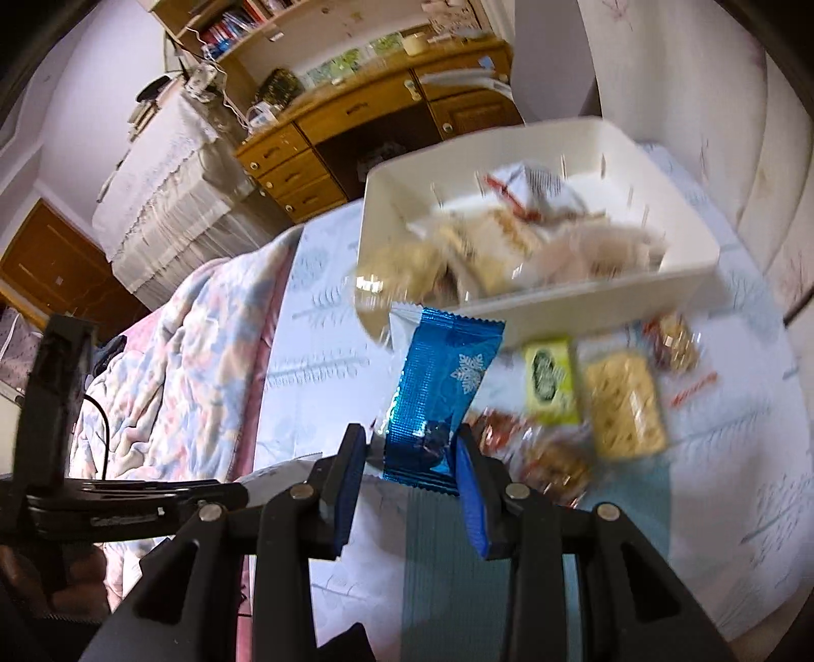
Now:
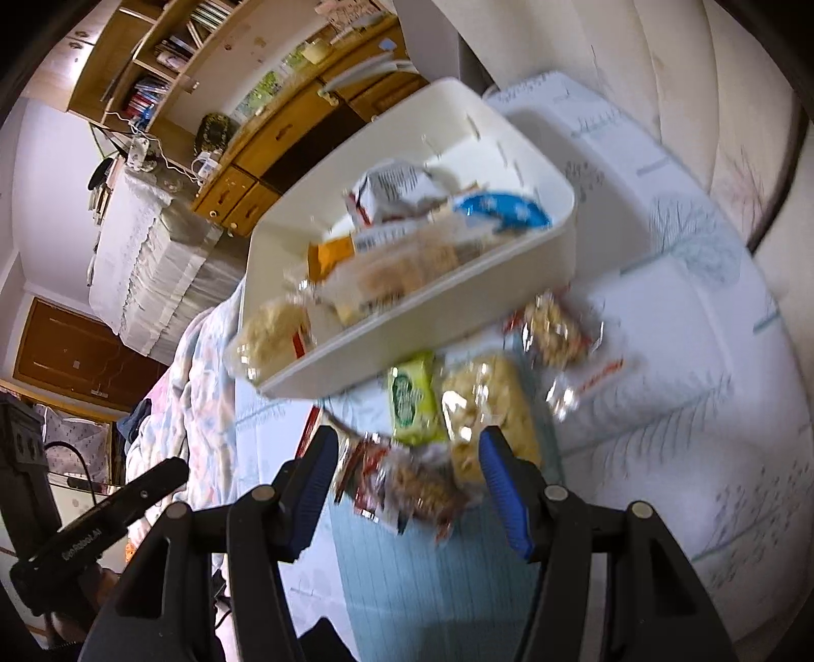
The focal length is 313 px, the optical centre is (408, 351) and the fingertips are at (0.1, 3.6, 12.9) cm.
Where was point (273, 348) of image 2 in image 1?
[421, 286]
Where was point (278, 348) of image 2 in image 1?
[424, 288]
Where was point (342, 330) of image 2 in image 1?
[491, 295]
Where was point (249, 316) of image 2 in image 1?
[376, 250]
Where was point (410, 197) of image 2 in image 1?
[553, 201]
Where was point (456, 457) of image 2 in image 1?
[599, 434]
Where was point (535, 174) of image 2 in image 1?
[675, 222]
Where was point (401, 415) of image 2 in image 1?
[540, 391]
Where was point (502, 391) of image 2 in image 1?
[644, 381]
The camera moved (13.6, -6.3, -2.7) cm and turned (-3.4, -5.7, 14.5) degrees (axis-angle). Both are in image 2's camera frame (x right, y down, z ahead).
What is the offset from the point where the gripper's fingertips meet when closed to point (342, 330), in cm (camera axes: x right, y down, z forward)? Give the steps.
Same point in image 1: (491, 295)
Lens distortion: small
With the camera's turn undone = (491, 295) rotated by (3.4, 5.7, -14.5) degrees = (506, 250)
Shift in x = 506 − 342 = 164 px
Pixels from centre = 506 − 408 = 98 px
Depth = (focal length × move right − pixels from centre × move ahead) ÷ shift = (313 × 13.6 − 98 × (-2.7)) ÷ 164 = (4256.8 − (-264.6)) ÷ 164 = 4521.4 ÷ 164 = 27.6 cm
Right of the camera ≈ -6.0 cm
Down from the camera ≈ -1.8 cm
Offset = (right, down, depth) − fingertips = (-6.0, -1.8, 27.6) − (0.1, 3.6, 12.9) = (-6.1, -5.4, 14.7) cm
Would closing now pinch that exact spot? no
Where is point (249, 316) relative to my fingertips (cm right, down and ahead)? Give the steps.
Same point in image 1: (376, 250)
Lens distortion: too large to triangulate
Depth by eye ≈ 30.9 cm
Right of the camera ≈ -17.5 cm
Down from the camera ≈ -3.7 cm
Offset = (right, down, depth) − fingertips = (-17.5, -3.7, 30.9) − (0.1, 3.6, 12.9) = (-17.6, -7.3, 18.0) cm
Would closing now pinch that exact spot? no
